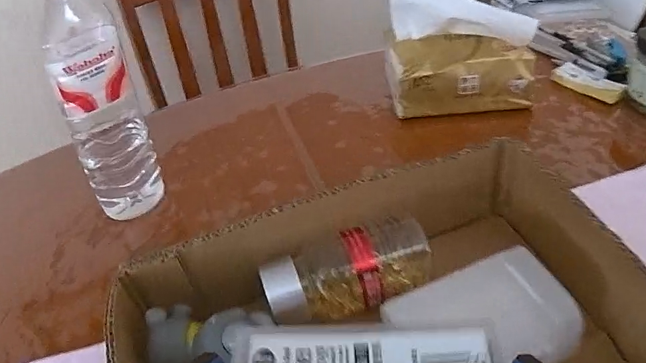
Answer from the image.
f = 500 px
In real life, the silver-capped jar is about 91 millimeters long.
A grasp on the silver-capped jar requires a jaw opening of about 46 millimeters.
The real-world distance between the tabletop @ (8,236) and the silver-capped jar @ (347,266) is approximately 356 millimeters.
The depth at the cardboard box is 238 millimeters.
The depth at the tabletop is 384 millimeters.
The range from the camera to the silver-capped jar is 260 millimeters.
